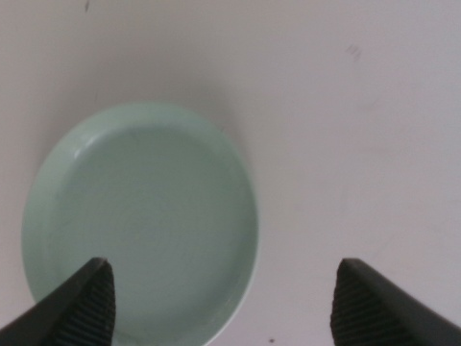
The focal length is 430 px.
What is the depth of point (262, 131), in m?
0.31
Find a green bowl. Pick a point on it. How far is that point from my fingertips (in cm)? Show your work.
Where the fingertips would meet: at (221, 292), depth ≈ 11.9 cm
Green bowl: at (141, 221), depth ≈ 32.3 cm
Forward = object depth - fingertip depth = 32.3 - 11.9 = 20.4 cm
Right of the fingertips ≈ -4.7 cm
Down from the fingertips ≈ 0.2 cm
Total distance = √(forward² + right² + down²) = √(20.4² + (-4.7)² + 0.2²) = 20.9 cm
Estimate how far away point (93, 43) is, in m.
0.36
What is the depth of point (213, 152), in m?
0.32
